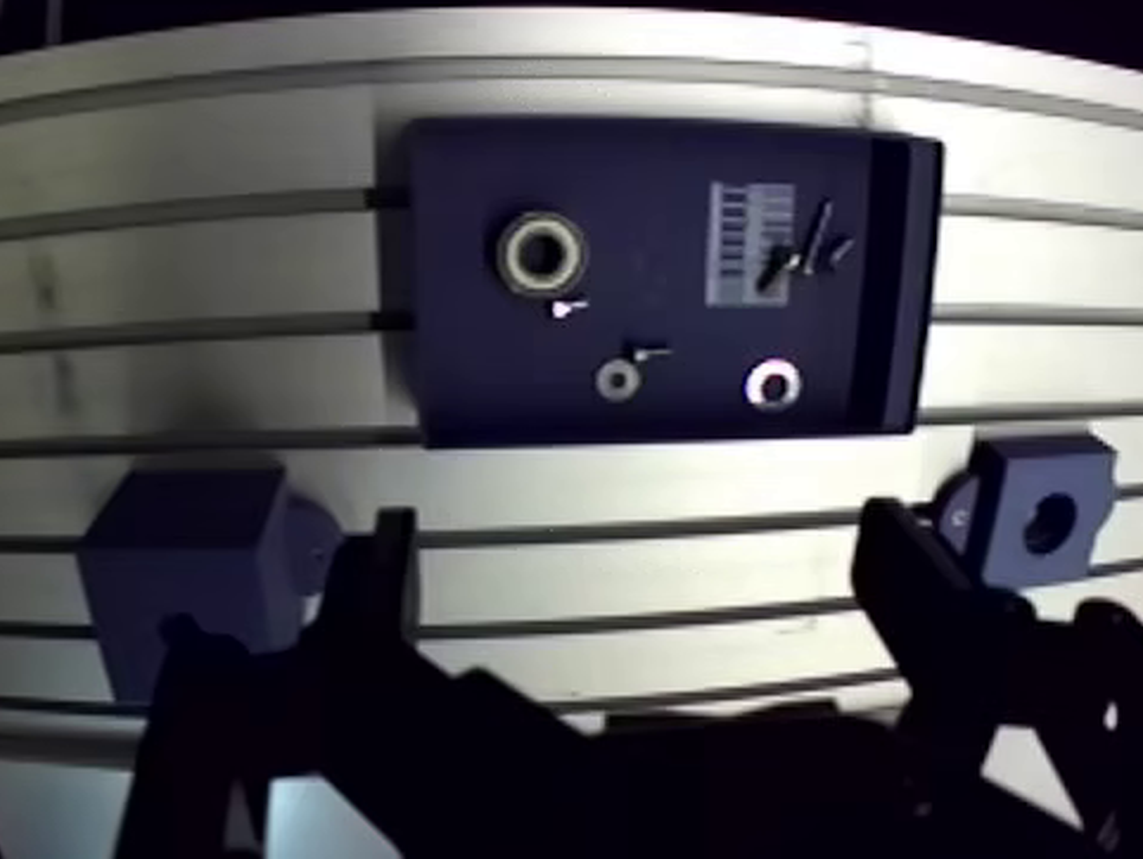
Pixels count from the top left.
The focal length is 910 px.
Is the bearing seen at (539,255) small enough across to fit a 5 cm opening?
yes

Looking at the tray seen at (667,164), how wide is it in cm? A rough figure will do.
13

Could you estimate how far the bearing seen at (539,255) is from the camera in cm? A rough figure will do.
35

